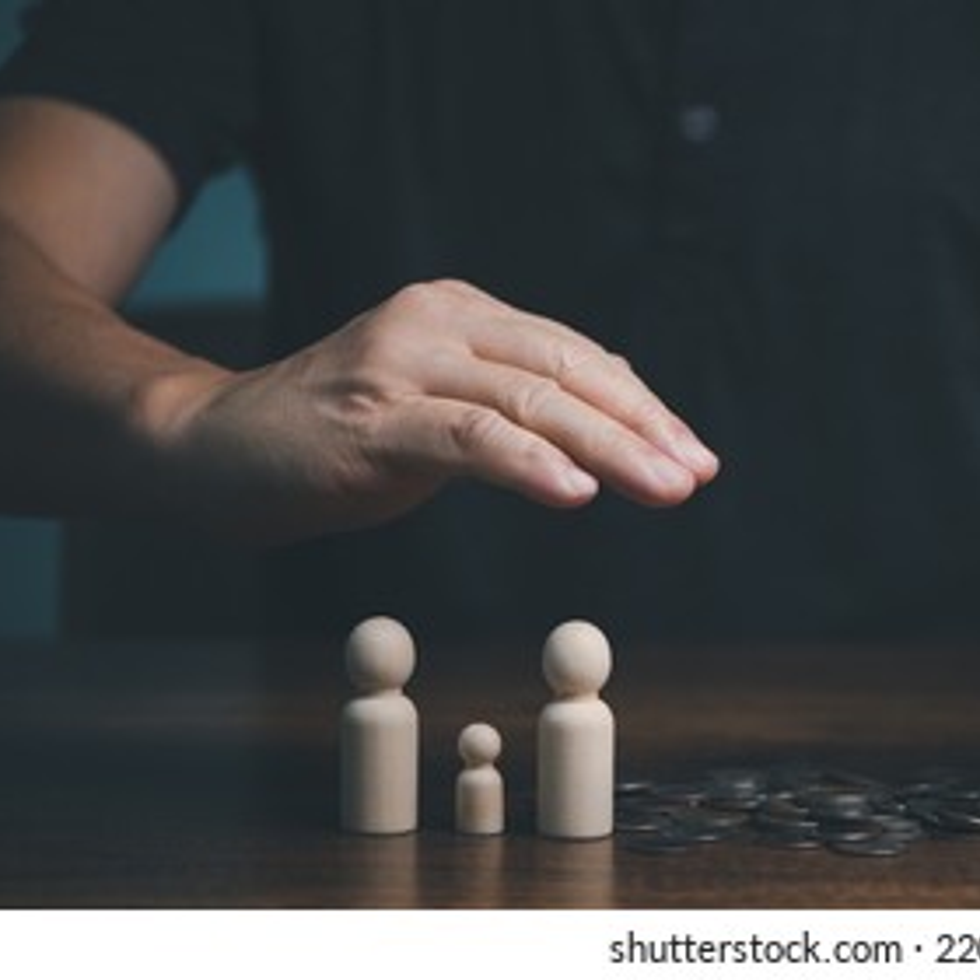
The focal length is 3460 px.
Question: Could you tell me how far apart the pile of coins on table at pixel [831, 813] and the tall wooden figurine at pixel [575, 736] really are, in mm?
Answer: 83 mm

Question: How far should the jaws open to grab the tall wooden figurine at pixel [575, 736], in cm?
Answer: 2.4 cm

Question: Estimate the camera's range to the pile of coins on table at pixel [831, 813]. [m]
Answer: 1.073 m

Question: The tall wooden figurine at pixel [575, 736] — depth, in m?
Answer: 1.062 m

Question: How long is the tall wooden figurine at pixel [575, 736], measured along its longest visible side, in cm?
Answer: 6.7 cm

